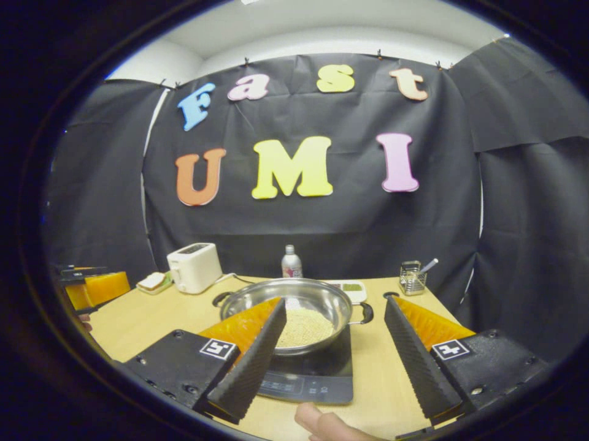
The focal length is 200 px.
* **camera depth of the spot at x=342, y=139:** 843 millimeters
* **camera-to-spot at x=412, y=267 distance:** 590 millimeters
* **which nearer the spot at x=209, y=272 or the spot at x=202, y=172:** the spot at x=209, y=272
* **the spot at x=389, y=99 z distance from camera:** 754 millimeters
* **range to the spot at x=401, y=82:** 728 millimeters
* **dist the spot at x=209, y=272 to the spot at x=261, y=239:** 303 millimeters
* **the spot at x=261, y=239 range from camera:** 920 millimeters
